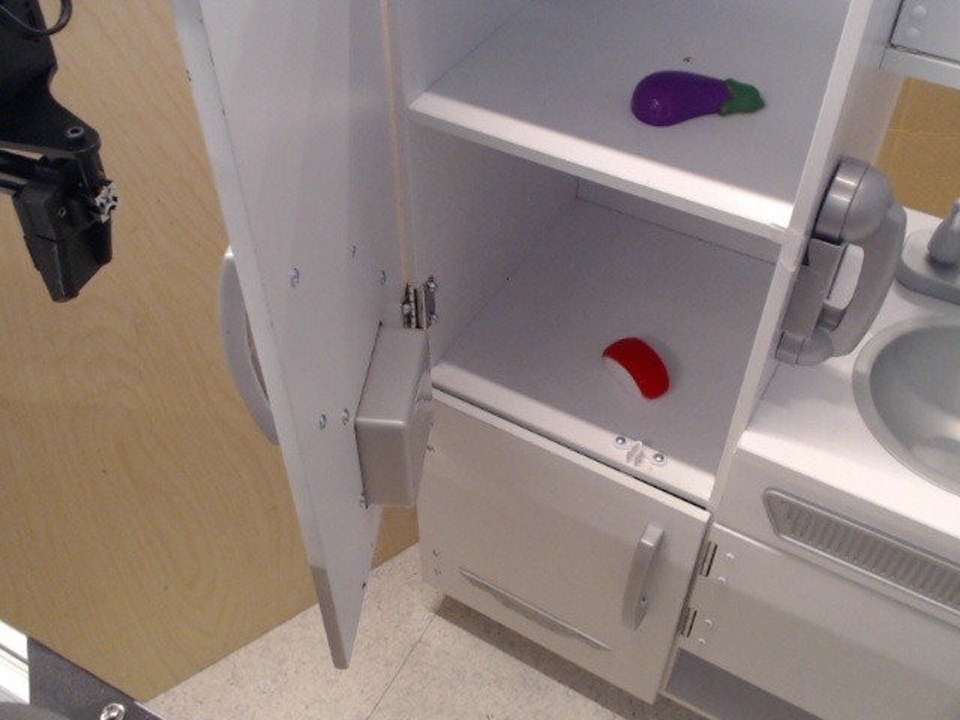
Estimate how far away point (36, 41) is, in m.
0.294
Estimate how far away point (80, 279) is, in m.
0.323
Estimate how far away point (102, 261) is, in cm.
33.0
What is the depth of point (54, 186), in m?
0.284
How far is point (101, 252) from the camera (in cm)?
32.8
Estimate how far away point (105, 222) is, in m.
0.316
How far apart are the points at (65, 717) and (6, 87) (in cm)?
19.2
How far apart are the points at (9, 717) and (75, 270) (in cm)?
14.6
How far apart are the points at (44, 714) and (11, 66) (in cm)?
19.6
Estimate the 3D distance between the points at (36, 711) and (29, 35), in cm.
20.6
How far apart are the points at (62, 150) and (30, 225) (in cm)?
3.2
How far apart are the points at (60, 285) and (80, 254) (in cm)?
1.4
